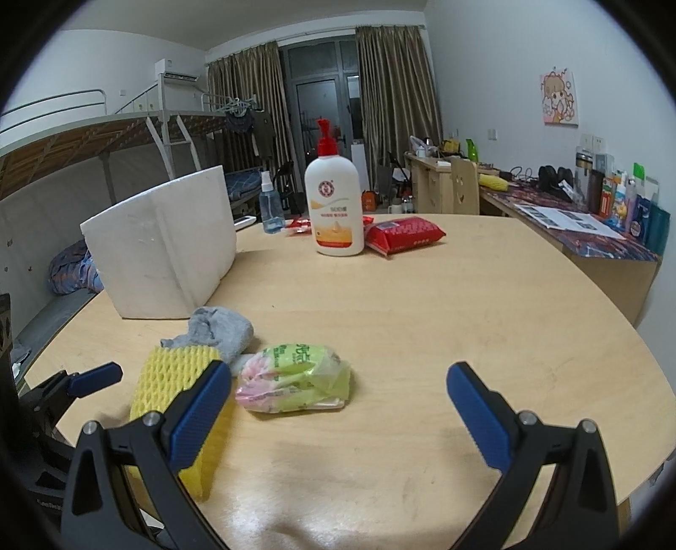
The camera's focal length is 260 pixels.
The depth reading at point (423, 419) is 0.15 m.
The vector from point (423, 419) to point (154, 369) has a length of 0.20 m.
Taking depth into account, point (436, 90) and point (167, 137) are 3.31 m apart.
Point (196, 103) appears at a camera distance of 2.70 m.
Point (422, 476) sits 0.12 m from the camera.
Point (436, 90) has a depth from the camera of 2.60 m.
